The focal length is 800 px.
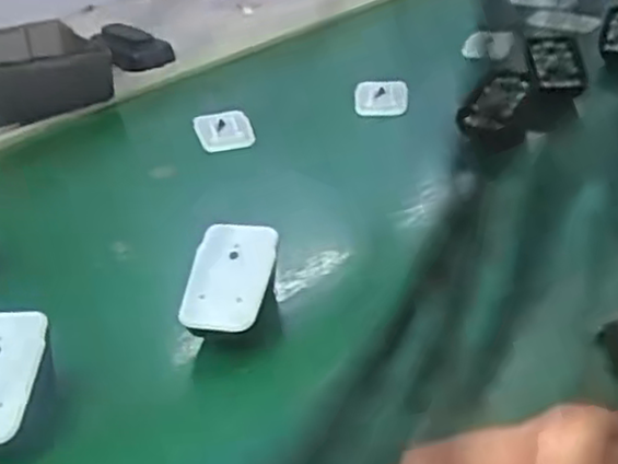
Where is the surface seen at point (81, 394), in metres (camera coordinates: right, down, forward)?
(-0.122, 0.087, 0.425)

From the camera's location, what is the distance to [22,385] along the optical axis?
0.368m

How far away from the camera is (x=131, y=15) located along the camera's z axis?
0.905 metres

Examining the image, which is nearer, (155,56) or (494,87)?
(494,87)

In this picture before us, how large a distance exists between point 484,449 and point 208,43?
72.2cm

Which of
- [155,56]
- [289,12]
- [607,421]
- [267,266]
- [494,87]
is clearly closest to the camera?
[607,421]

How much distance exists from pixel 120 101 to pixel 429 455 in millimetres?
546

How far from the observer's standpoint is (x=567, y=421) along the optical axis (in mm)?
227

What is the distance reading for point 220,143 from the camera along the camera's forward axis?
62.9 cm

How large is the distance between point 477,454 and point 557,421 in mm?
24

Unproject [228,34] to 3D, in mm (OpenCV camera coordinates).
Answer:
(-89, -218, 882)

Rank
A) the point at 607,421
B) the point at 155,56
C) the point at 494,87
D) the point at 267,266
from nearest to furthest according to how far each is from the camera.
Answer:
the point at 607,421
the point at 267,266
the point at 494,87
the point at 155,56

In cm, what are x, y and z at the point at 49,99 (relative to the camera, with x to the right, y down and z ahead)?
(-22.1, -11.3, 67.7)

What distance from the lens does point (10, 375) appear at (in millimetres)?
372

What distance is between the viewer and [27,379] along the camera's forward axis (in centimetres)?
37.2

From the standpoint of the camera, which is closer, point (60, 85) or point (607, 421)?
point (607, 421)

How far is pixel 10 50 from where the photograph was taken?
77.9 centimetres

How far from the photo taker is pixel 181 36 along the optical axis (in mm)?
884

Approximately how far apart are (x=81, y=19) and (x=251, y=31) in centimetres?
21.0

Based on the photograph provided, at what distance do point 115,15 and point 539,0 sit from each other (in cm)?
47.2

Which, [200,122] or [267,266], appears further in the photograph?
[200,122]

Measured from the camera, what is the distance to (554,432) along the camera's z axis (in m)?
0.225

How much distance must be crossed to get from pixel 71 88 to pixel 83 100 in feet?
0.054
